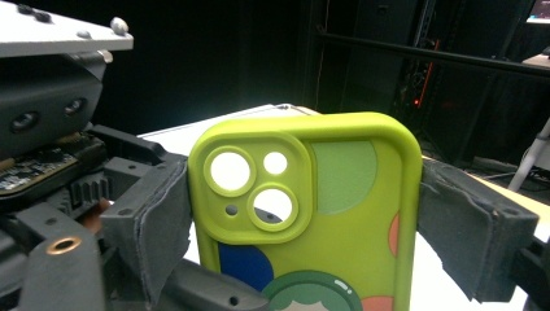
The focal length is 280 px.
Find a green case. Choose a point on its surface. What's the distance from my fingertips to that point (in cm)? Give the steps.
Where the fingertips would meet: pixel (296, 171), depth ≈ 11.2 cm
Green case: pixel (304, 182), depth ≈ 8.7 cm
Ahead = object depth − fingertip depth = 8.7 − 11.2 = -2.5 cm
Right of the fingertips ≈ 0.0 cm
Down from the fingertips ≈ 0.2 cm
Straight-line distance = √(ahead² + right² + down²) = √((-2.5)² + 0.0² + 0.2²) = 2.5 cm
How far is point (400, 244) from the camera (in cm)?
9.2
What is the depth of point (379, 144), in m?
0.085
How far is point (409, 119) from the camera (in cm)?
192.8
